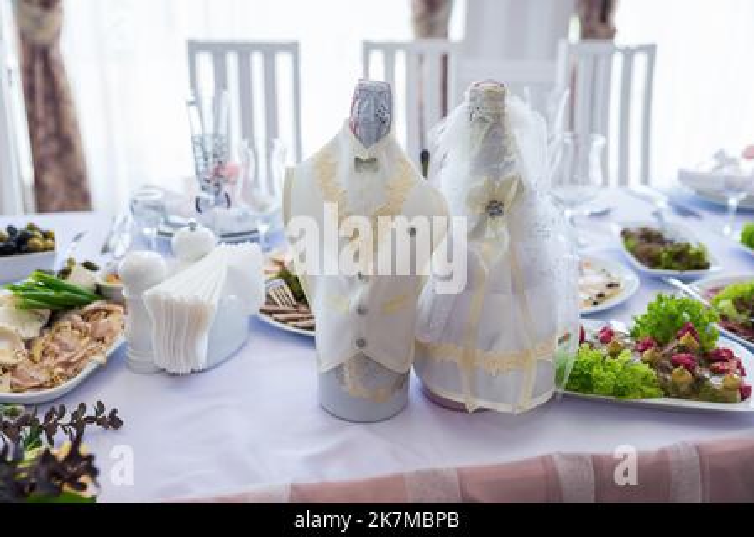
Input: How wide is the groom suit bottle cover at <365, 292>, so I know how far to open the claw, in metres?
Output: 0.128 m.
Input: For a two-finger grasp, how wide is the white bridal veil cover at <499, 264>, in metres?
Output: 0.143 m.
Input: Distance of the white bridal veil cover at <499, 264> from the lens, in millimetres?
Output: 1096 mm.
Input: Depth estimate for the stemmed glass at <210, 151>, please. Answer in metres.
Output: 1.464 m.
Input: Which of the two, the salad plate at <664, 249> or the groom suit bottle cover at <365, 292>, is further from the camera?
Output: The salad plate.
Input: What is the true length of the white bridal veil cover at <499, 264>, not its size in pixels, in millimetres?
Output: 324 mm.
